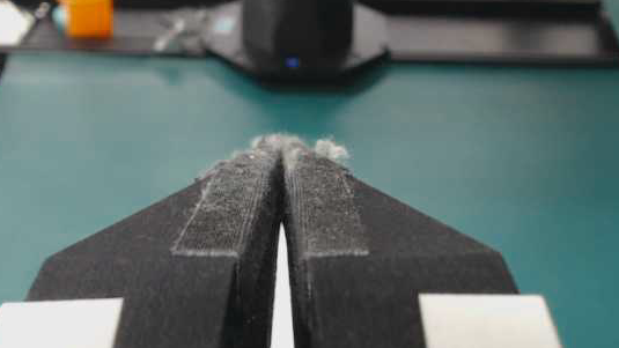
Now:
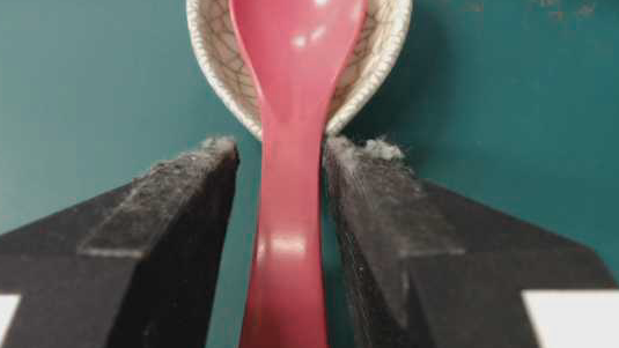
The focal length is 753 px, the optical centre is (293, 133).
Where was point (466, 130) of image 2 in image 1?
out of view
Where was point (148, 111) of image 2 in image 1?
out of view
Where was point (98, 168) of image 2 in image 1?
out of view
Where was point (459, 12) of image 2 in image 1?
out of view
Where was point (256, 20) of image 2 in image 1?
out of view
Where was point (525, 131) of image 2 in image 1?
out of view
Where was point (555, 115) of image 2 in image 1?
out of view
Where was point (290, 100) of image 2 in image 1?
out of view
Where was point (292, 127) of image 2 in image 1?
out of view
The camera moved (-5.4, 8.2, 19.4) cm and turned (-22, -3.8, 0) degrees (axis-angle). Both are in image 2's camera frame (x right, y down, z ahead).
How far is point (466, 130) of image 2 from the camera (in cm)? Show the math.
Same point in image 1: out of view, so can't triangulate
Depth by eye ≈ 21.5 cm
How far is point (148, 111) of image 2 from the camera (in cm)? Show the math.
Same point in image 1: out of view, so can't triangulate
Depth by eye ≈ 22.1 cm
